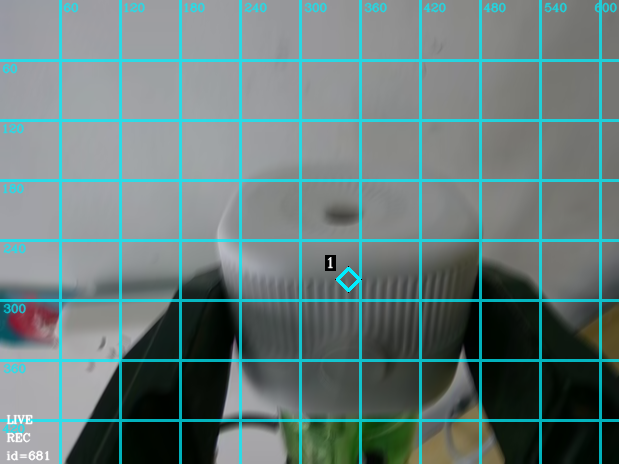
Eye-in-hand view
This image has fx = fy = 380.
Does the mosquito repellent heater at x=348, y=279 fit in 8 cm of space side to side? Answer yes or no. Yes.
